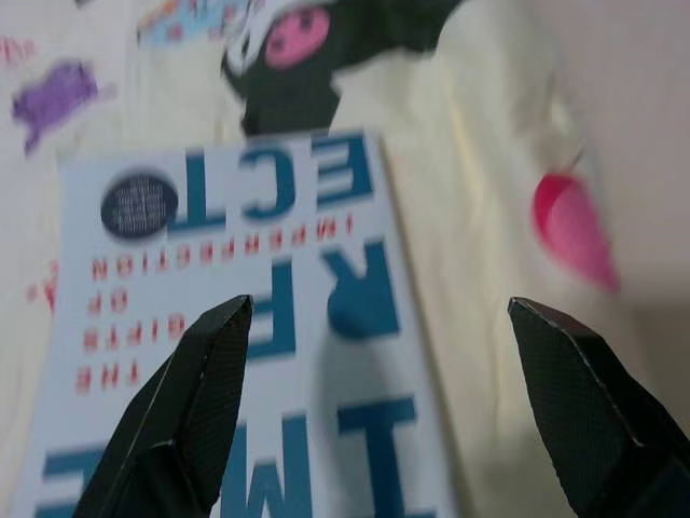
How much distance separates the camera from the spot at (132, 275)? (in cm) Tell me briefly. It's 18.2 centimetres away.
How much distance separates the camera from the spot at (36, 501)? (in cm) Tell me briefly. It's 14.3 centimetres away.
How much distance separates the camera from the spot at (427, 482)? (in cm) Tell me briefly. It's 12.3 centimetres away.
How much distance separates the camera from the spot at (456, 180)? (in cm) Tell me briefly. It's 17.4 centimetres away.
